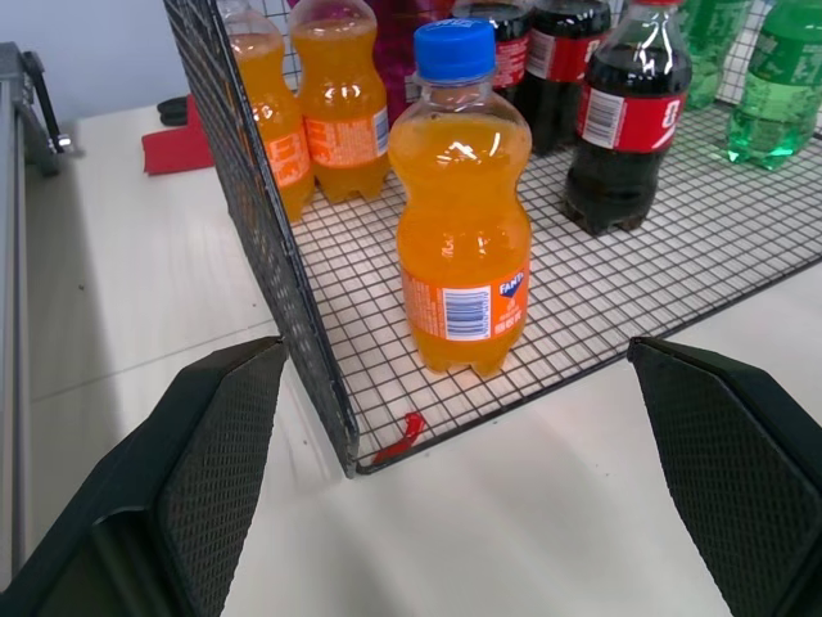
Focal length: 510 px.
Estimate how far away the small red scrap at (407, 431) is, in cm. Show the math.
True span ≈ 2.6 cm
Endpoints: (388, 458), (420, 415)
Apparent span = √((420 - 388)² + (458 - 415)²) = 54 px
Depth = focal length × true span / apparent span = 510 × 2.6 / 54 = 24.6 cm
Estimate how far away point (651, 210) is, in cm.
37.5
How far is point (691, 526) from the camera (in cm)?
8.1
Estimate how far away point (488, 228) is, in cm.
22.0
